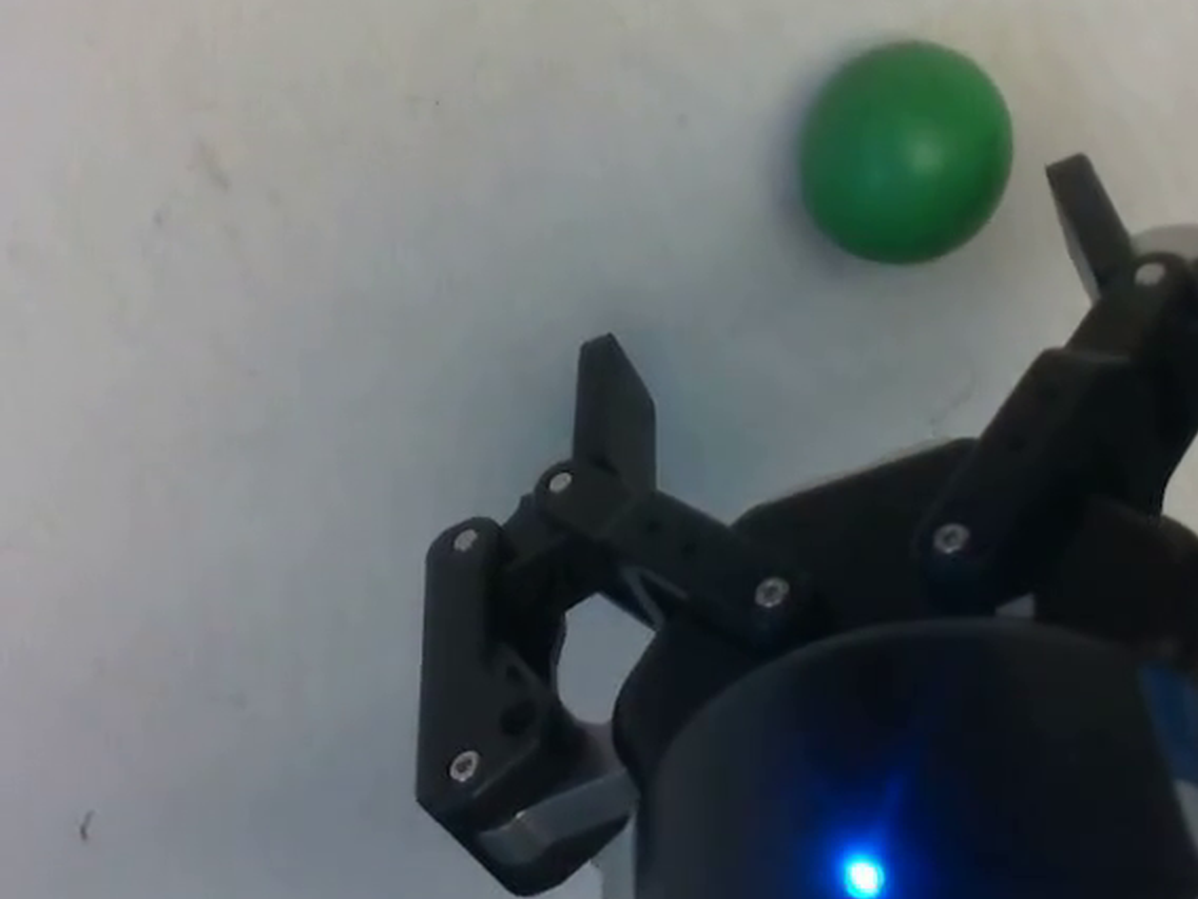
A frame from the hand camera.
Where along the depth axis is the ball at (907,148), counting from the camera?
25.6 cm from the camera.

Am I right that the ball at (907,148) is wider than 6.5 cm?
no

